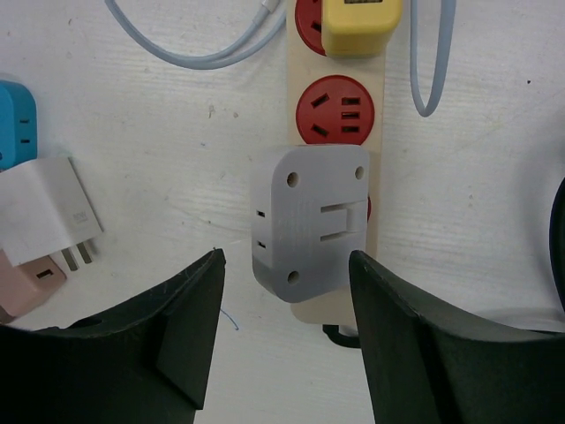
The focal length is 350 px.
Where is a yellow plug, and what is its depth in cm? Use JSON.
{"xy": [357, 19], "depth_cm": 11.2}
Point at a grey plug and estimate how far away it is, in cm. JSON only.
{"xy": [311, 221], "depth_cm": 14.0}
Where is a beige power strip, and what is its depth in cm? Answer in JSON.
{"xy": [335, 309], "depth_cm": 18.7}
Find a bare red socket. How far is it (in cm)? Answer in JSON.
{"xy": [342, 109], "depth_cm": 16.0}
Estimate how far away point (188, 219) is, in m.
0.223
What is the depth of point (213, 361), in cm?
24.7
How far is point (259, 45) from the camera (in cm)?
19.0
